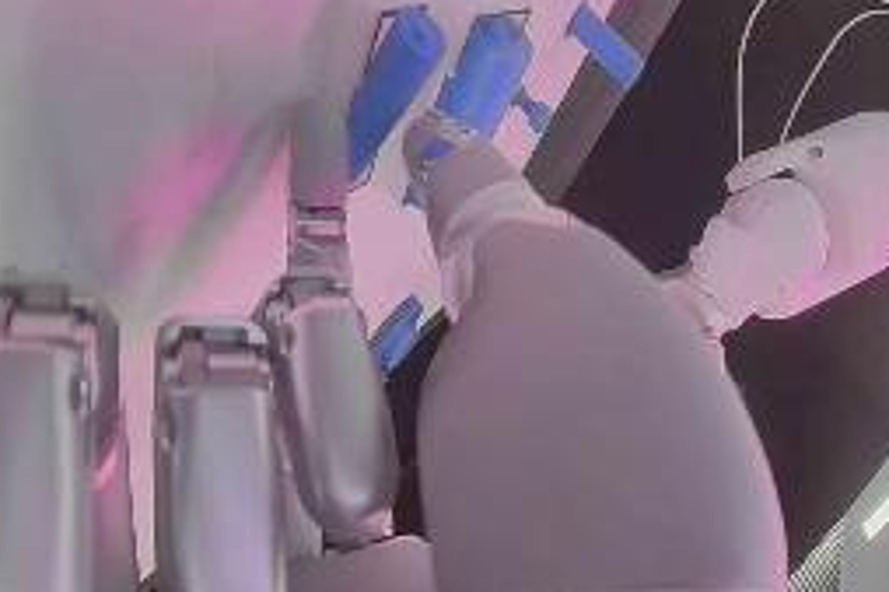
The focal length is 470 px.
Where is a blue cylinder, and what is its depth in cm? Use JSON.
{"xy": [495, 61], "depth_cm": 15.2}
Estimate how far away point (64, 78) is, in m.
0.072
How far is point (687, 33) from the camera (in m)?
0.610
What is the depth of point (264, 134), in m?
0.129
